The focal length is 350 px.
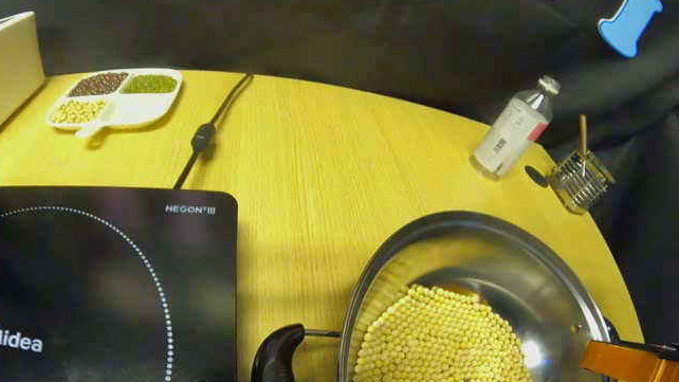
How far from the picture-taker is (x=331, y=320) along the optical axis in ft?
0.744

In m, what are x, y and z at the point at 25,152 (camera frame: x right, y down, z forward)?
(-0.332, -0.074, 0.250)

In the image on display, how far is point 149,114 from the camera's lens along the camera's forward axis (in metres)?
0.321

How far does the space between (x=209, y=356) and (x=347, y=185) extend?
0.234m

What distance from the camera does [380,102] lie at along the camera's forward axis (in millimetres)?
502

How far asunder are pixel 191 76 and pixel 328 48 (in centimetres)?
19.6

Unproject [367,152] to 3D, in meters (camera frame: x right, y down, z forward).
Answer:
(0.033, -0.051, 0.394)

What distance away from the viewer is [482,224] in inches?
9.56

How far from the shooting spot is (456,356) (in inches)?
8.61

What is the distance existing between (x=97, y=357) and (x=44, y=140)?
12.09 inches

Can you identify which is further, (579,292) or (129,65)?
(129,65)

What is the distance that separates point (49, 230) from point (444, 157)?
44.2 cm

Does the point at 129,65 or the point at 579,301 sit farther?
the point at 129,65

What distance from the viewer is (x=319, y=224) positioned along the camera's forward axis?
292 millimetres

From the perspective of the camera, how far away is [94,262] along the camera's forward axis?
15.4cm

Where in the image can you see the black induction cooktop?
(37, 292)

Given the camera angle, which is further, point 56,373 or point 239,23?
point 239,23

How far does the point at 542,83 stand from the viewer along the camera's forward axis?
35.5 cm

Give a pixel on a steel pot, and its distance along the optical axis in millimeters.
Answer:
(545,292), 245 millimeters
